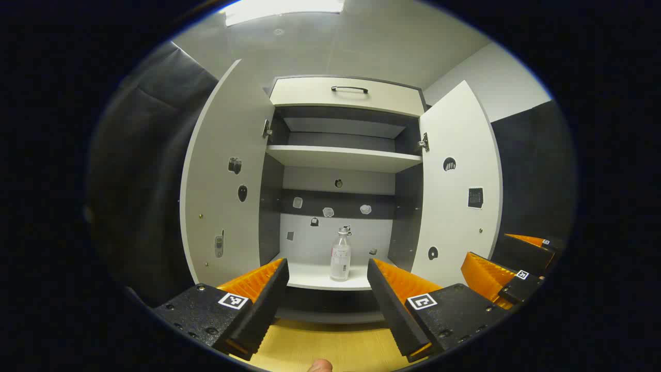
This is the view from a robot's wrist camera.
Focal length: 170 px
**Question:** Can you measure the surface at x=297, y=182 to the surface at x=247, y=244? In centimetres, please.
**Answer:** Around 38.6 cm, point to point.

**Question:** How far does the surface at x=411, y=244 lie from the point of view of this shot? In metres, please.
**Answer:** It's about 0.454 m away.

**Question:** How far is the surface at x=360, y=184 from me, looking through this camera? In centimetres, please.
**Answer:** The surface at x=360, y=184 sits about 67.4 cm away.

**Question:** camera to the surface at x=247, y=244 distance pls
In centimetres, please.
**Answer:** I'd estimate 34.2 cm.

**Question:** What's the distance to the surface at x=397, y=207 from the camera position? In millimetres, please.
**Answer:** The surface at x=397, y=207 sits about 624 mm away.

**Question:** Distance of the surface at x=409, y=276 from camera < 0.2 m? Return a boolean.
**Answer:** true

